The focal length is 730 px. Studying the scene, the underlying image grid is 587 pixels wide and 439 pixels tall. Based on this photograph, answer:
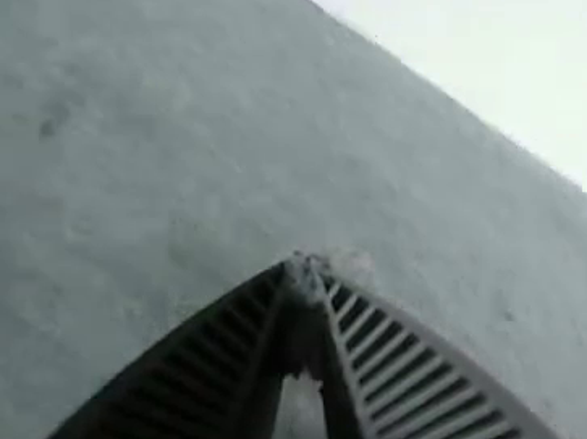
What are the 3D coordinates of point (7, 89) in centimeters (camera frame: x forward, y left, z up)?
(27.3, 10.4, 4.8)

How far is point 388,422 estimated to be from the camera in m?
0.09

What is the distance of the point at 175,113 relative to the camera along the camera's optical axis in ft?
1.03

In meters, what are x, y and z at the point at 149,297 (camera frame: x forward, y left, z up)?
(0.249, 0.047, -0.026)

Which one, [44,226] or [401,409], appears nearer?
[401,409]

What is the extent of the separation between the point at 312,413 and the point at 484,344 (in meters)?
0.11

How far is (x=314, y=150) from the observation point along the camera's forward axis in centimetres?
34.9

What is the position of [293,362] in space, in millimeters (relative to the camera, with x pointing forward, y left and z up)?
(120, 0, -23)

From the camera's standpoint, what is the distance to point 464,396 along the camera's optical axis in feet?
0.31

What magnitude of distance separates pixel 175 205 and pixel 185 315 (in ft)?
0.16

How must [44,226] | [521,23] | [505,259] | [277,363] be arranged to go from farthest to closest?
[521,23] → [505,259] → [44,226] → [277,363]

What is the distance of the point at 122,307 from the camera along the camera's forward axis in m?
0.24

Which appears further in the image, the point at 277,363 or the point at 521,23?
the point at 521,23

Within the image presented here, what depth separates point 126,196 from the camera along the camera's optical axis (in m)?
0.27

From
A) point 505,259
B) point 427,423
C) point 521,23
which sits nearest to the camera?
point 427,423

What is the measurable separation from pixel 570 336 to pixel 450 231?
0.08 m

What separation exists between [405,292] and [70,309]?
0.15m

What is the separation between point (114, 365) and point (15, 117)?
3.97 inches

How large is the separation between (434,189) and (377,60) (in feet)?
0.34

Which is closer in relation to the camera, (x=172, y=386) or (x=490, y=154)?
(x=172, y=386)

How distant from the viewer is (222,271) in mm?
272

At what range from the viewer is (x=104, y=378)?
0.733 feet

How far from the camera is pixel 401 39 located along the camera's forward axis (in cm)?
44.9
